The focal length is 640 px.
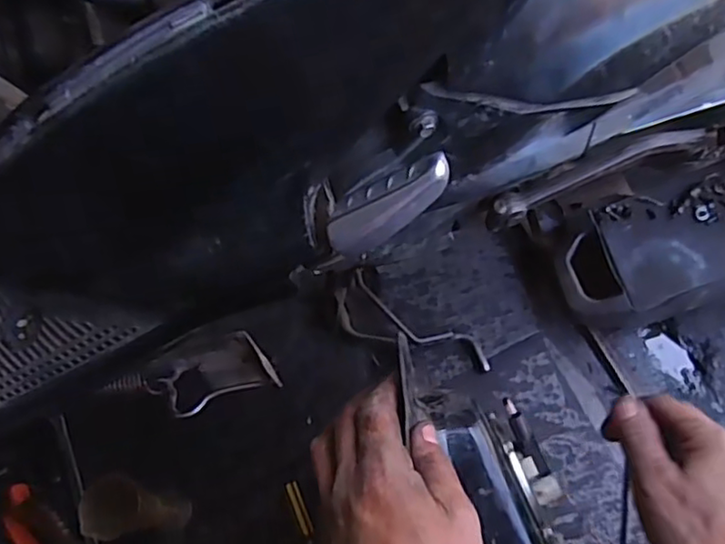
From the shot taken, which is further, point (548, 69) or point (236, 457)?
point (236, 457)

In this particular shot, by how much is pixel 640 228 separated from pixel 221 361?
0.540 meters

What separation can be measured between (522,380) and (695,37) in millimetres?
415

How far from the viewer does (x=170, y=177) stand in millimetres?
312

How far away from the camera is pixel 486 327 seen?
2.329 feet

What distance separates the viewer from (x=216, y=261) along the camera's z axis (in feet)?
1.160

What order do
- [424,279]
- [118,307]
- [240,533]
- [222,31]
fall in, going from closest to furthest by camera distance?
[222,31]
[118,307]
[240,533]
[424,279]

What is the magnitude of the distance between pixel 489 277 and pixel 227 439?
0.339 metres

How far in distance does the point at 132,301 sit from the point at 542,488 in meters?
0.293

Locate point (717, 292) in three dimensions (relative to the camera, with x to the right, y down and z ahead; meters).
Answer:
(0.380, 0.022, 0.660)

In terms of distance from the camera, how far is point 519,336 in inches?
27.72

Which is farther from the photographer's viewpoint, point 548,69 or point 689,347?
point 689,347

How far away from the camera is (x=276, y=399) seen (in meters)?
0.695

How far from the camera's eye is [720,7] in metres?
0.341

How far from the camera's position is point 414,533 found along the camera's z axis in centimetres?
29.9

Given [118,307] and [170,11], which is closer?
[170,11]

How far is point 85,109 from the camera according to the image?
10.72 inches

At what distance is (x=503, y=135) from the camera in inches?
14.68

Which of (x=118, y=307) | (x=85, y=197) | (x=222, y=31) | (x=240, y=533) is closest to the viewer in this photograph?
(x=222, y=31)

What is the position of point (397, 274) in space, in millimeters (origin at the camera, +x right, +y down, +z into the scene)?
(41, 3, 745)

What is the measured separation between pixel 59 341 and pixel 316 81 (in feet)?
0.862

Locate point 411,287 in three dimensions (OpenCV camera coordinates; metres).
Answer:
(0.057, 0.018, 0.737)

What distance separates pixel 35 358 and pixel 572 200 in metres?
0.417
